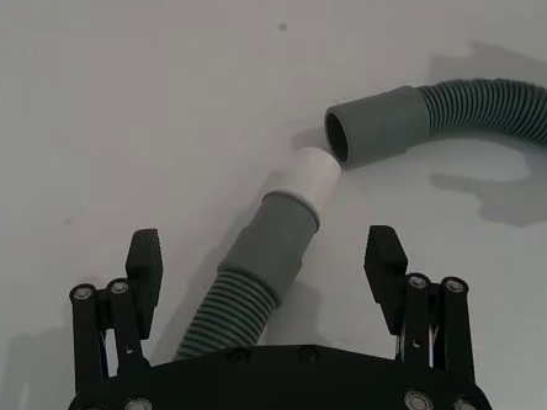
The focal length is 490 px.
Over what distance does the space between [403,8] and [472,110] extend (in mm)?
122

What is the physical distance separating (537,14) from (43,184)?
0.358 meters

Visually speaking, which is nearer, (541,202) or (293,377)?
(293,377)

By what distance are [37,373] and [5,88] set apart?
15.7 centimetres

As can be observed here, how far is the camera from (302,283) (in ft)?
0.680

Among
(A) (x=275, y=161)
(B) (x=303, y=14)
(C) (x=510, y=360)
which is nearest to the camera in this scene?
(C) (x=510, y=360)

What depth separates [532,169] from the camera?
26.1cm

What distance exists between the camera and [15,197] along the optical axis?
8.80 inches

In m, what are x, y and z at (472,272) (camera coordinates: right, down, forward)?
(0.086, 0.029, 0.215)

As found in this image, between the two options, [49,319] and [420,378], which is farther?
[49,319]

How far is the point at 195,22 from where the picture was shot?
0.935 feet

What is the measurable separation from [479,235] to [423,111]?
6.3 centimetres

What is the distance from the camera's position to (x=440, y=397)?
109 mm

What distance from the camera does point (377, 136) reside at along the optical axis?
0.743ft

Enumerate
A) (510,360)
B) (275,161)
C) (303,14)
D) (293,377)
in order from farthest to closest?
(303,14) > (275,161) > (510,360) > (293,377)

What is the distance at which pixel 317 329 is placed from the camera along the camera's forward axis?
19.8cm

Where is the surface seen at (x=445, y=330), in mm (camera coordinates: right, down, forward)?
(47, 34, 137)

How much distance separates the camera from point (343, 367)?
0.370 ft

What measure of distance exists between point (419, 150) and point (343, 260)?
0.082 metres

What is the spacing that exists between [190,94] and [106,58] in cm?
5.5

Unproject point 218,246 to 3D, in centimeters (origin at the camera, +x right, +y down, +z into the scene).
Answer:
(-2.4, 1.8, 21.5)

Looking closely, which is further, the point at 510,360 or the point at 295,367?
the point at 510,360

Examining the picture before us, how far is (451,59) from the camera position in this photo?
30.3cm
